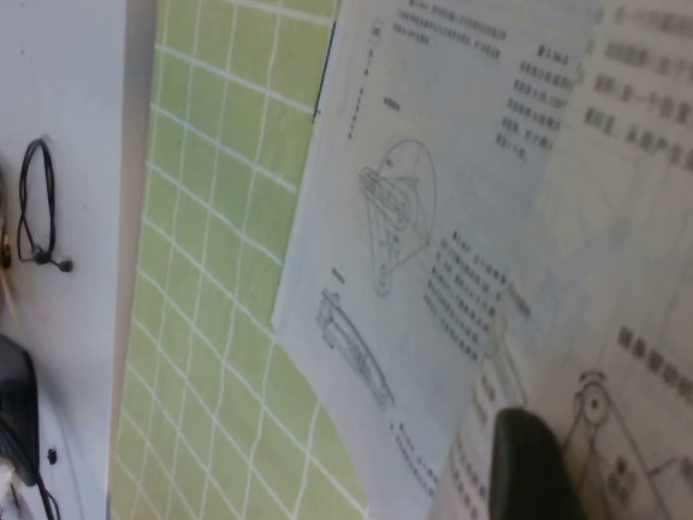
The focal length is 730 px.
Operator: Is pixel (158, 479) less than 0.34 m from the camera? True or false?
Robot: False
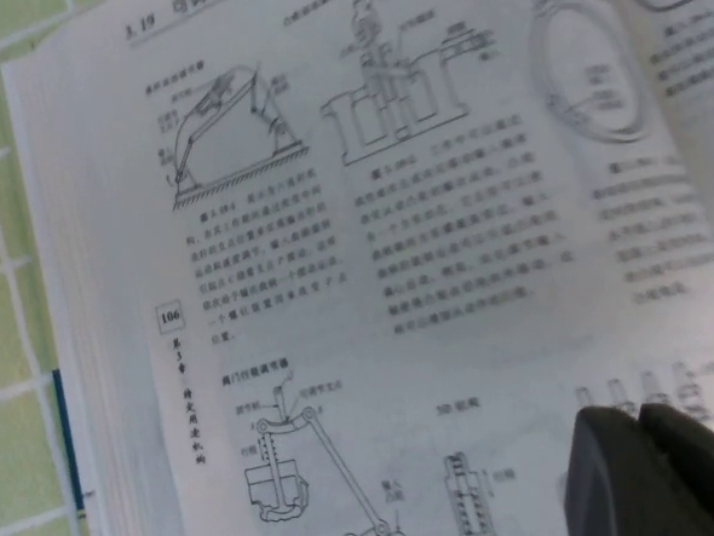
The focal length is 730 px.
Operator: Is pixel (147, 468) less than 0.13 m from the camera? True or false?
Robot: False
